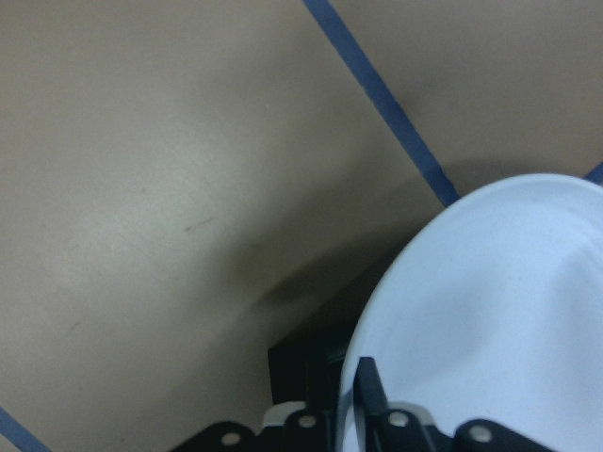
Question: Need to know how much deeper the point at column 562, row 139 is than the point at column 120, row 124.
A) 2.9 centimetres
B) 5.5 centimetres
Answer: A

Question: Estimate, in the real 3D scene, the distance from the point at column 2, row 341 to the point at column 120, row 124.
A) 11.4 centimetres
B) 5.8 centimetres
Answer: A

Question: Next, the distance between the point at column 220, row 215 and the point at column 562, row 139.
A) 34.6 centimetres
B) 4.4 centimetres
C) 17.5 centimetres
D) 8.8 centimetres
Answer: C

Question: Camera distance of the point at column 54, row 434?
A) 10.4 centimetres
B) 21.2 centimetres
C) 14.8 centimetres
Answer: B

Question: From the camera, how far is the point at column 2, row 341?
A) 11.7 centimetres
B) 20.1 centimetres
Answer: B

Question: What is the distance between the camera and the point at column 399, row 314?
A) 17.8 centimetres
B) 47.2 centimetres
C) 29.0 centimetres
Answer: A

